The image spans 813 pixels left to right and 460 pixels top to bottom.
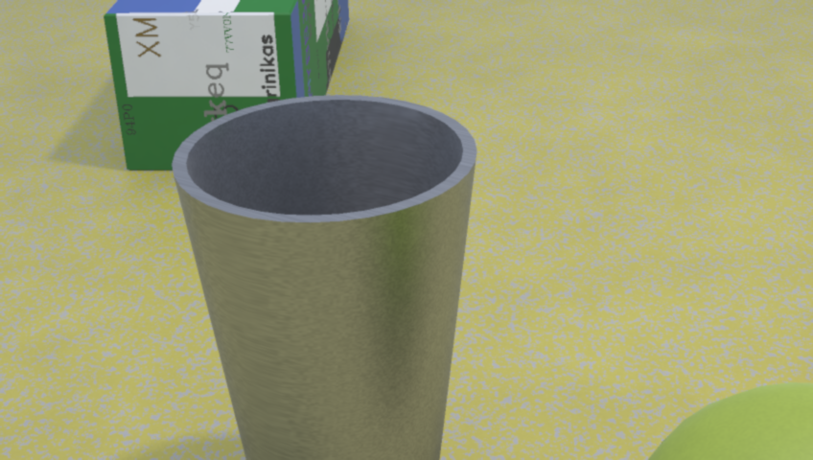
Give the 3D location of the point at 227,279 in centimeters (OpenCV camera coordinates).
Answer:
(-3.7, 1.0, 24.3)

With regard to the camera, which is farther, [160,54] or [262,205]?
[160,54]

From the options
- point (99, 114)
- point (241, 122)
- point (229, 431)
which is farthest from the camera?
point (99, 114)

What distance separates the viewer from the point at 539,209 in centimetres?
43.1

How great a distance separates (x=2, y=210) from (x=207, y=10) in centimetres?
10.8

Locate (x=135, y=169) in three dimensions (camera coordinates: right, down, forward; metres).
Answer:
(-0.108, -0.024, 0.468)

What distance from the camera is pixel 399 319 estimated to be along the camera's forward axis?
0.245 metres

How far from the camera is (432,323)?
0.833 feet

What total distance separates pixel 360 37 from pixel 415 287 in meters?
0.379

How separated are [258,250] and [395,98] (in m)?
0.305

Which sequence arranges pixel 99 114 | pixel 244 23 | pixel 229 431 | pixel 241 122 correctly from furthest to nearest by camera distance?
pixel 99 114 > pixel 244 23 > pixel 229 431 > pixel 241 122

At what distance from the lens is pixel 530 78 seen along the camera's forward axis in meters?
0.548

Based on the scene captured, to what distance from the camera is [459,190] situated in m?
0.242

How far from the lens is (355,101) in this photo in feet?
0.923

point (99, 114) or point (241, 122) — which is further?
point (99, 114)

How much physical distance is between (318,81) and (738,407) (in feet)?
1.055

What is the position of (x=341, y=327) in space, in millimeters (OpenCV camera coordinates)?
(-13, 20, 241)

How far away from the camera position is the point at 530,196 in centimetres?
44.0

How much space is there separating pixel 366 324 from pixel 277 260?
0.95 inches

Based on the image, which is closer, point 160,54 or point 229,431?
point 229,431

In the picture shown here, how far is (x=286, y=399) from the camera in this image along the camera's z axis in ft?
0.835

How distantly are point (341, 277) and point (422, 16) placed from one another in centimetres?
41.8

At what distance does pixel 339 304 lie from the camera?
0.238m
